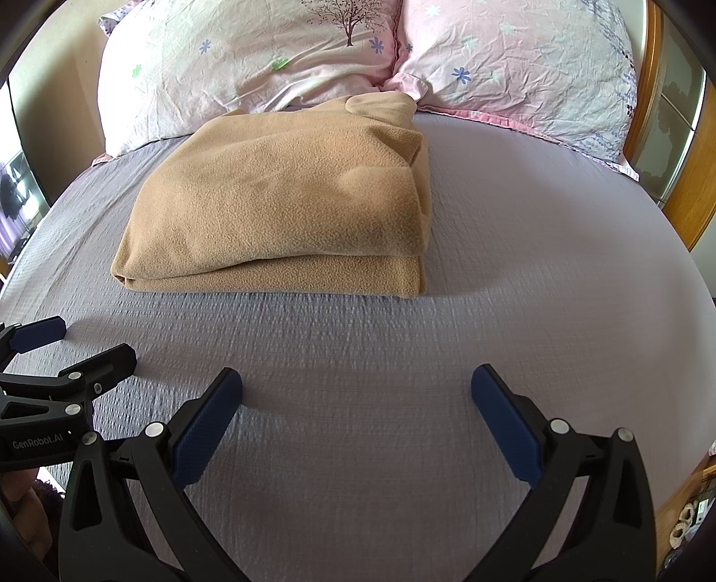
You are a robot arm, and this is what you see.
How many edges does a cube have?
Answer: Twelve edges
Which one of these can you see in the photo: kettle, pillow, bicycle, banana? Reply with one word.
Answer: Pillow
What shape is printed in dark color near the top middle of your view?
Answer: It is shaped like a tree with bare, spreading branches.
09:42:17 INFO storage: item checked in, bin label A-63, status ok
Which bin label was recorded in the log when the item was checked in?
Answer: The recorded bin label was A-63.
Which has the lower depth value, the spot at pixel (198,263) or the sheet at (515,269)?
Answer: the spot at pixel (198,263)
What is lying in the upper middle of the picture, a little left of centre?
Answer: A folded tan fleece
